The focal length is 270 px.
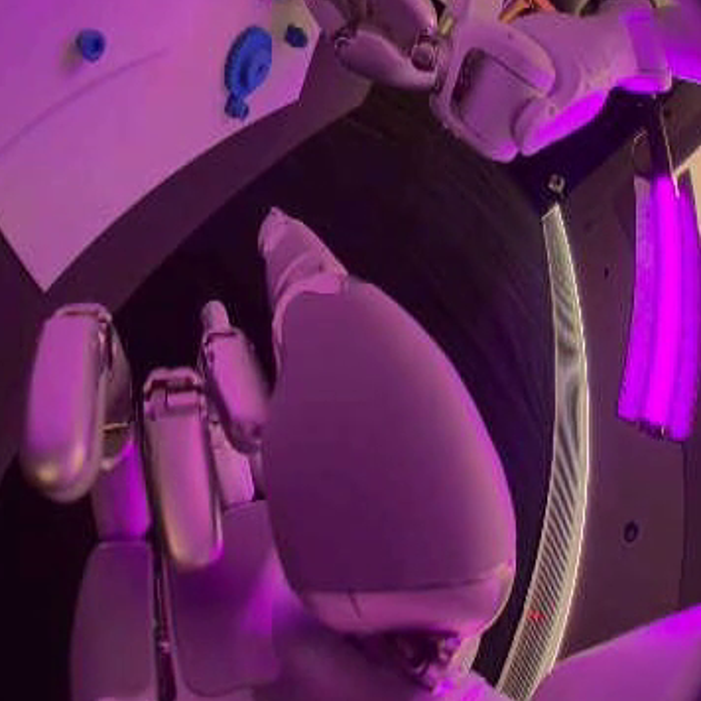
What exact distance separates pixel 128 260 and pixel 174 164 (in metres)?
0.10

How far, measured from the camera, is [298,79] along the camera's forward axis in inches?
11.75

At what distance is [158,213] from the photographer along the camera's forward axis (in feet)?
0.73

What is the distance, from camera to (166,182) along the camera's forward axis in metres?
0.21

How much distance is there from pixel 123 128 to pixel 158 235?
5.77 inches

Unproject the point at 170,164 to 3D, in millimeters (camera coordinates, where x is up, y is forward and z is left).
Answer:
(148, 192, 169)

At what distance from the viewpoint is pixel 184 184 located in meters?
0.23

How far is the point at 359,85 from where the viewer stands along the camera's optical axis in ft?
1.78

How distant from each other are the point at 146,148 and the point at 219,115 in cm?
9.4

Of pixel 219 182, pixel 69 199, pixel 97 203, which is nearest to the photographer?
pixel 69 199

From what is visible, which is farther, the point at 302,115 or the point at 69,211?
the point at 302,115

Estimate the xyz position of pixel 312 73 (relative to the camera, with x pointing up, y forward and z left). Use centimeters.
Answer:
(34.7, 32.6, 4.3)

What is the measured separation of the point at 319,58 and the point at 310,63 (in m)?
0.03

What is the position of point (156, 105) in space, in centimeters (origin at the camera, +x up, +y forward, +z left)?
(15.5, 13.2, 14.1)

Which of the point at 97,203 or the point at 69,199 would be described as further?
the point at 97,203

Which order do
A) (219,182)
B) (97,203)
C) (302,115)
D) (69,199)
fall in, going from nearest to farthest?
1. (69,199)
2. (97,203)
3. (219,182)
4. (302,115)

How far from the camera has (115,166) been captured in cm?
12.9

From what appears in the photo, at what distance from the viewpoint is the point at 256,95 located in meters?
0.25

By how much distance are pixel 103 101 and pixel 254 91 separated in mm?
196

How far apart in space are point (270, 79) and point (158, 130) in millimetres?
165

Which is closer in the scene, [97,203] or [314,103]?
[97,203]

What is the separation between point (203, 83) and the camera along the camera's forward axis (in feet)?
0.54

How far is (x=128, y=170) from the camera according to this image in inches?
5.76
